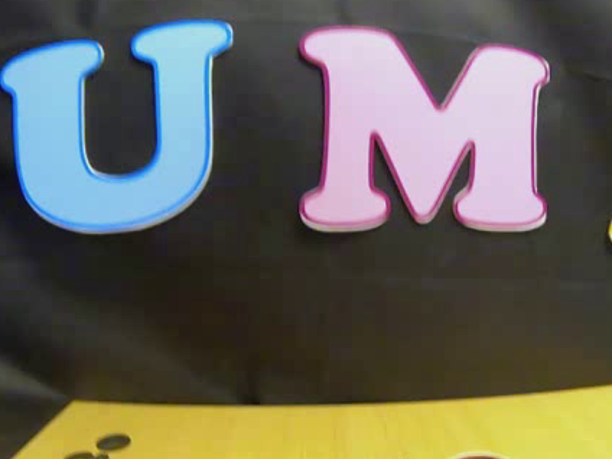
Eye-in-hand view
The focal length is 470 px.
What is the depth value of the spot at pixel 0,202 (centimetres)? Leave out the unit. 58.9
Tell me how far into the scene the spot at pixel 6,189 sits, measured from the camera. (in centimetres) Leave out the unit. 58.8
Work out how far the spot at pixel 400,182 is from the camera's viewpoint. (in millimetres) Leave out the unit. 621
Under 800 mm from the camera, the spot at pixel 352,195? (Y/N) Y
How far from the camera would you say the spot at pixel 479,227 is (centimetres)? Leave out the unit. 62.7
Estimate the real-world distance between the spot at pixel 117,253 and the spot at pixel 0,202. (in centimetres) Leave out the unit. 21.6
